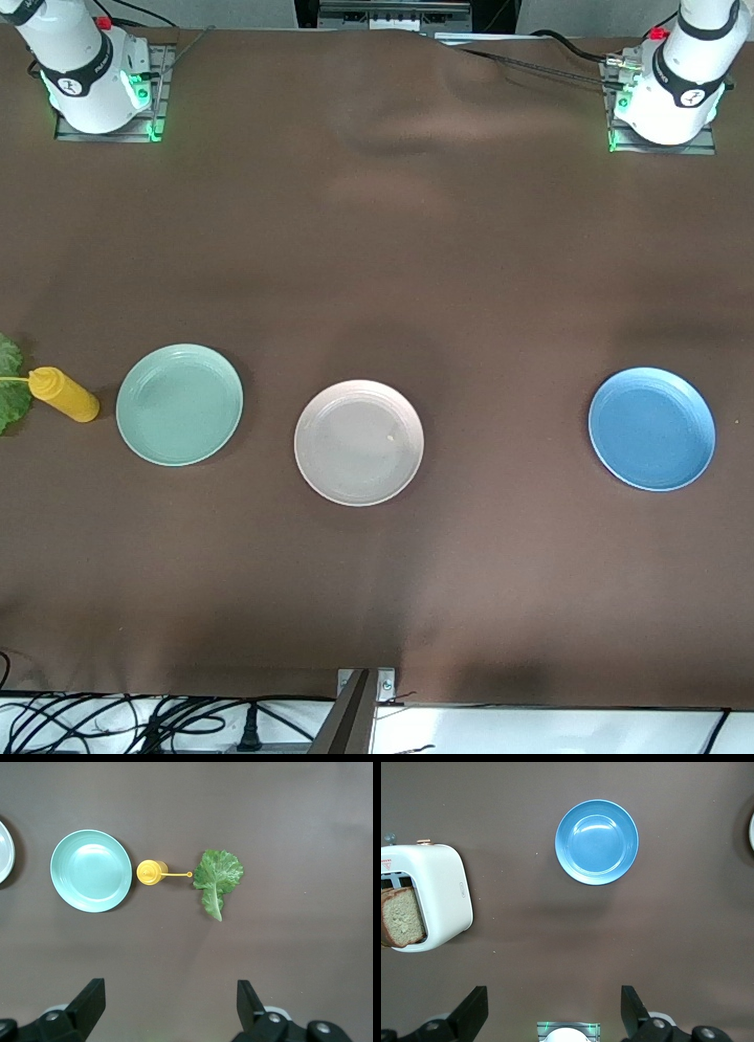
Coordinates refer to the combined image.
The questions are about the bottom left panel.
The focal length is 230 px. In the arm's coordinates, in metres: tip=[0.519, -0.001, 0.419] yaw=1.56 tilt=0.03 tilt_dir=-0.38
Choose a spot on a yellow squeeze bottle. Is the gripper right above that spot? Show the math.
Yellow squeeze bottle: at (151, 872)
Where the gripper would land: (184, 902)
Offset right in the image ≈ -0.056 m
Offset up in the image ≈ 0.078 m
Image right, in the arm's axes = (cos(yaw), sin(yaw)) = (cos(1.56), sin(1.56)) = (0.011, 1.000)
Image up, in the arm's axes = (-sin(yaw), cos(yaw)) = (-1.000, 0.011)
Move = offset right × image right + offset up × image up = -0.056 × (0.011, 1.000) + 0.078 × (-1.000, 0.011) = (-0.079, -0.055) m
New position = tip + move = (0.519, -0.001) + (-0.079, -0.055) = (0.440, -0.056) m
Length of the move = √((-0.079)² + (-0.055)²) = 0.096 m
Lined up (within 0.02 m)? 0.096 ≥ 0.02, so no
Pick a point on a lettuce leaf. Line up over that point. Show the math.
Lettuce leaf: at (218, 876)
Where the gripper would land: (184, 902)
Offset right in the image ≈ 0.084 m
Offset up in the image ≈ 0.066 m
Image right, in the arm's axes = (cos(yaw), sin(yaw)) = (cos(1.56), sin(1.56)) = (0.011, 1.000)
Image up, in the arm's axes = (-sin(yaw), cos(yaw)) = (-1.000, 0.011)
Move = offset right × image right + offset up × image up = 0.084 × (0.011, 1.000) + 0.066 × (-1.000, 0.011) = (-0.065, 0.085) m
New position = tip + move = (0.519, -0.001) + (-0.065, 0.085) = (0.454, 0.084) m
Length of the move = √((-0.065)² + 0.085²) = 0.107 m
Lined up before moving (within 0.02 m)? 0.107 ≥ 0.02, so no
